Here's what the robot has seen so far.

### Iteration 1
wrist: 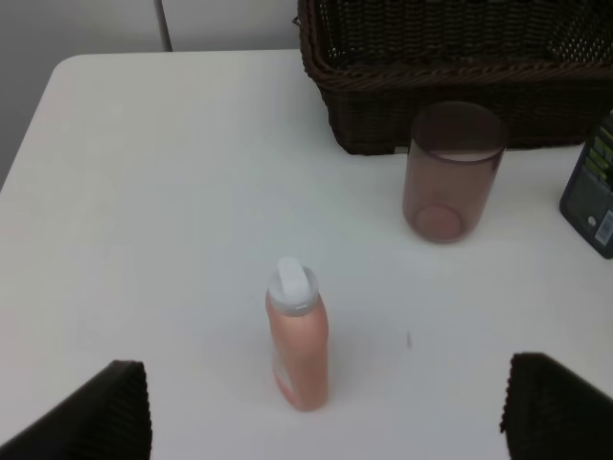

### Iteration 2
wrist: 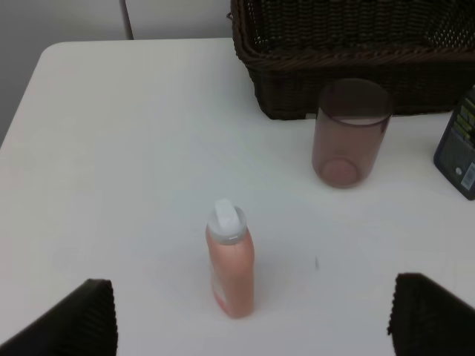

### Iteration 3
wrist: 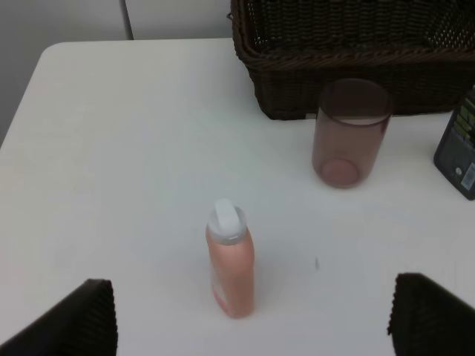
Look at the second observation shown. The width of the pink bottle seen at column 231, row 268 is 1.4 in.
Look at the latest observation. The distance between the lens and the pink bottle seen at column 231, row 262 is 12.6 in.
